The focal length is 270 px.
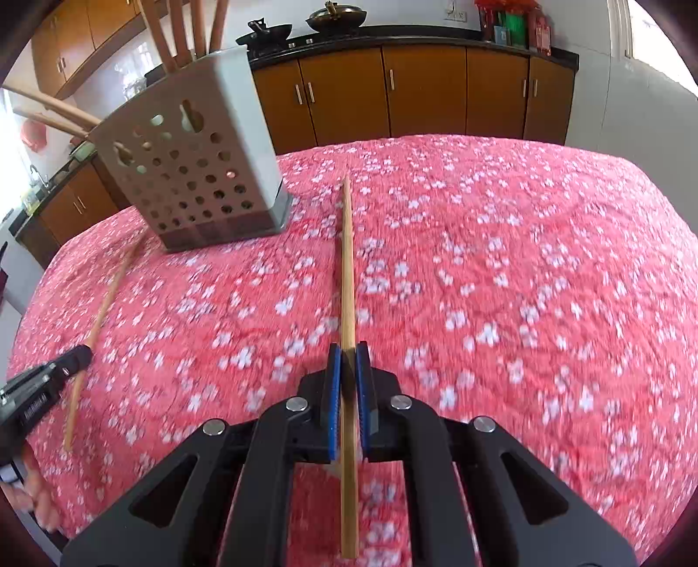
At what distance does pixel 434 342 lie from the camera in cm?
13.1

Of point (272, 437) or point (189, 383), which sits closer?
point (272, 437)

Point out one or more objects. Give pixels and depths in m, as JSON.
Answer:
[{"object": "holder", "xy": [196, 165], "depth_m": 0.152}, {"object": "tablecloth", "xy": [523, 284], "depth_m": 0.142}]

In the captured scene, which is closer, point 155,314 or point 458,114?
point 155,314

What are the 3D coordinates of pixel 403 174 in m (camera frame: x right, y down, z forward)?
(0.052, -0.103, 0.237)

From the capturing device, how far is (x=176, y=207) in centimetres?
18.0

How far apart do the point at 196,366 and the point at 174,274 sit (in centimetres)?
9.8

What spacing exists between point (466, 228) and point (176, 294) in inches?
8.85

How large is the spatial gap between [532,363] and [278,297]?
0.151 metres

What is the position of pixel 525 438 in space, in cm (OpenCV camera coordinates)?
(8.1, 7.2, 8.9)

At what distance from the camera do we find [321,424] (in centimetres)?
7.3

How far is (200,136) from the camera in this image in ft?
0.442

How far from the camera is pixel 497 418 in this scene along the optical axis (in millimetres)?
99

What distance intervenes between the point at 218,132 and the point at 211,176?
0.036 meters

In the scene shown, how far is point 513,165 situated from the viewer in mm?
236

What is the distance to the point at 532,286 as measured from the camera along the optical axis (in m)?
0.139

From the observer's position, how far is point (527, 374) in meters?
0.108

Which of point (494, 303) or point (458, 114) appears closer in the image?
point (494, 303)
